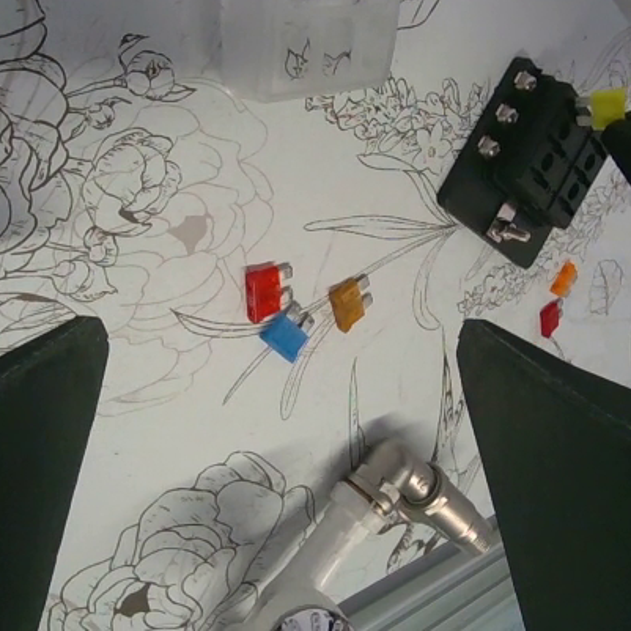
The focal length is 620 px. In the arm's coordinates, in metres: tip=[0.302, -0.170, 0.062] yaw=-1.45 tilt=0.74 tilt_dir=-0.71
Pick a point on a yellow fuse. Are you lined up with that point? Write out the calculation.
Yellow fuse: pixel (350, 299)
Where the gripper would land, going straight down: (162, 252)
Gap right in the image ≈ 0.076 m
Gap up in the image ≈ -0.037 m
Image right, in the arm's axes = (cos(yaw), sin(yaw)) = (cos(-1.45), sin(-1.45)) = (0.121, -0.993)
Image up, in the arm's axes = (-sin(yaw), cos(yaw)) = (0.993, 0.121)
Move = gap right × image right + gap up × image up = 0.076 × (0.121, -0.993) + (-0.037) × (0.993, 0.121) = (-0.028, -0.080) m
New position = tip + move = (0.302, -0.170) + (-0.028, -0.080) = (0.274, -0.250) m
Length of the move = √((-0.028)² + (-0.080)²) = 0.085 m
Lined up (within 0.02 m)? 0.085 ≥ 0.02, so no
